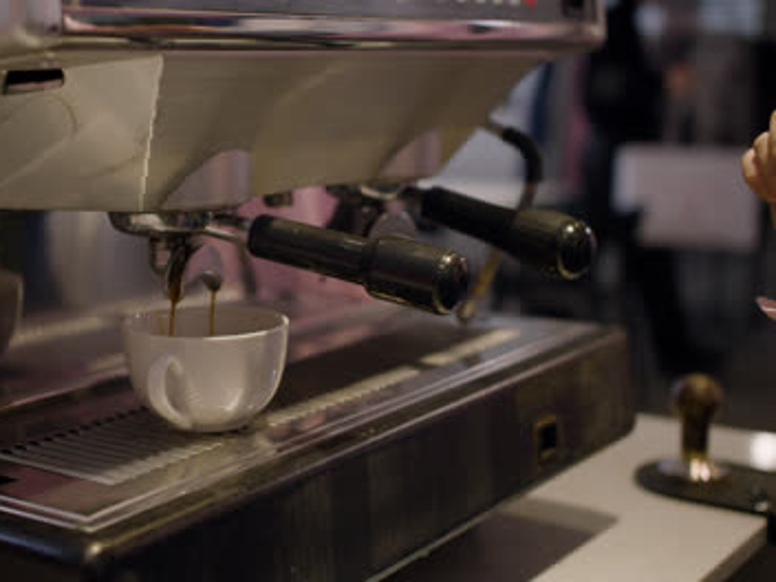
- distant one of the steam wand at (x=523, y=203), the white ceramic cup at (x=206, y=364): steam wand
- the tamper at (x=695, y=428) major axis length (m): 0.080
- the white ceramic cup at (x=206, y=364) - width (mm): 91
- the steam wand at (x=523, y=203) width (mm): 10
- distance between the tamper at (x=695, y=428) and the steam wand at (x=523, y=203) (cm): 21.4
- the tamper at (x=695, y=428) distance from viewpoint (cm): 137.9
